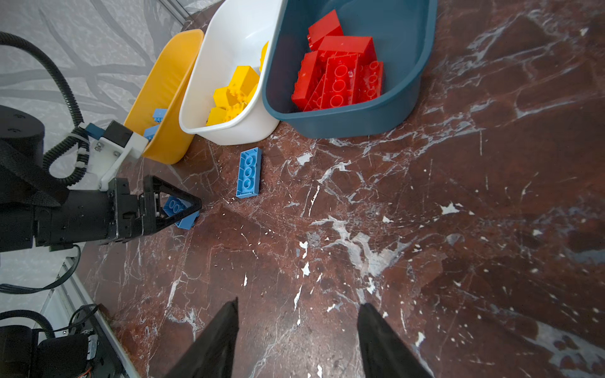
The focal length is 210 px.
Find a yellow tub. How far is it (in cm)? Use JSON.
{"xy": [162, 92], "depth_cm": 46.9}
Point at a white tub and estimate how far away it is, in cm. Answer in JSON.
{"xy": [242, 25], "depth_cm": 39.0}
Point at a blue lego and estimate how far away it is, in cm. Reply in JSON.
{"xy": [249, 177], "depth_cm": 29.6}
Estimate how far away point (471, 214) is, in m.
0.171
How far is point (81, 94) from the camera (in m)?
0.533
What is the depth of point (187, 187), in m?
0.379
